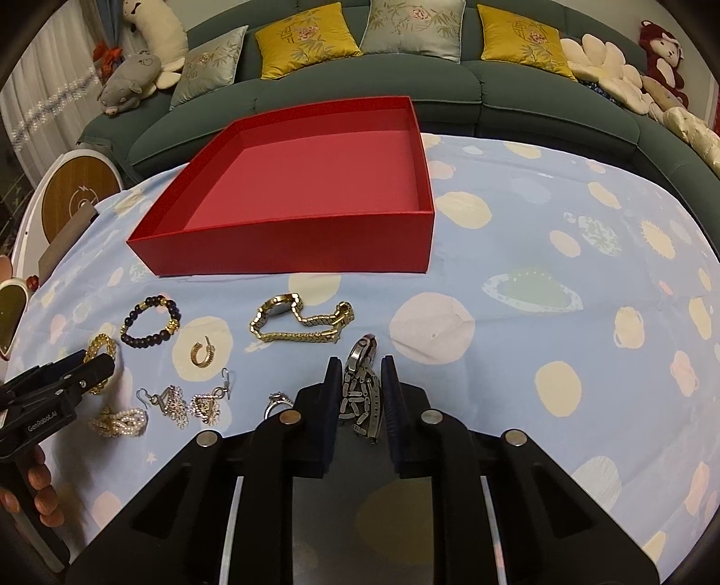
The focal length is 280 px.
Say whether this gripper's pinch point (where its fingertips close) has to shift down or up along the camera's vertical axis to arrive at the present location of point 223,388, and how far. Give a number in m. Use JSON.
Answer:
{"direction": "down", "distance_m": 0.021}

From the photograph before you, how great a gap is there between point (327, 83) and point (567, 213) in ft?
2.56

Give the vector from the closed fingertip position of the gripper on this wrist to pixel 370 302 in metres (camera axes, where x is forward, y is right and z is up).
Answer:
(0.037, 0.005, 0.030)

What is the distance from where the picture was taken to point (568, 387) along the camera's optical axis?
0.384ft

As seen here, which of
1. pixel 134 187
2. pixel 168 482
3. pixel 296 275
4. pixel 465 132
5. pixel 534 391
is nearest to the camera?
pixel 168 482

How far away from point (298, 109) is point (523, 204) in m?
0.28

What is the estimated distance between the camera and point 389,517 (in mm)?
96

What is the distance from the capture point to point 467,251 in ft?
0.60

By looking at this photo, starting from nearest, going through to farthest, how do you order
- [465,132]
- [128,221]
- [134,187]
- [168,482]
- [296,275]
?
[168,482] < [296,275] < [128,221] < [134,187] < [465,132]

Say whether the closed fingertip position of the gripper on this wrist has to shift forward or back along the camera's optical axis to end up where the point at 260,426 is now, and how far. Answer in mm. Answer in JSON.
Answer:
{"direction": "back", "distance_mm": 59}

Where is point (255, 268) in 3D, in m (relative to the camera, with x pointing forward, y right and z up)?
(0.183, -0.073, 0.016)

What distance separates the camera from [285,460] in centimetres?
6.1

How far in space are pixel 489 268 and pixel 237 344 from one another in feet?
0.56

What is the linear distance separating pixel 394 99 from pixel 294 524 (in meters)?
0.39

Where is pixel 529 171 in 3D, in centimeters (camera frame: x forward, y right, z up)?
(23.7, 18.2, 12.9)

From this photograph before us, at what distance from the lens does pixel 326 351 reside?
0.15 meters

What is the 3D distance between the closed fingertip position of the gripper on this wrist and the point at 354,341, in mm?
26

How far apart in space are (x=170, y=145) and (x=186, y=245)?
1004 millimetres

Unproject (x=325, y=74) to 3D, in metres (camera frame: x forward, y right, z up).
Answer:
(0.689, -0.113, 0.706)

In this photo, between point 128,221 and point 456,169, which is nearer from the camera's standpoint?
point 456,169

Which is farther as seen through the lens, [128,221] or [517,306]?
[128,221]

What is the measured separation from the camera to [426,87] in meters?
0.62

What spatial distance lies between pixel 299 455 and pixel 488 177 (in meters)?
0.27

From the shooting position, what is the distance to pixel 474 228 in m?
0.19

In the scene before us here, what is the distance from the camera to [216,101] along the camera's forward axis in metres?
0.75

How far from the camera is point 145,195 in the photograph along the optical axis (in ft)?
1.06

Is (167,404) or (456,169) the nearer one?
(167,404)
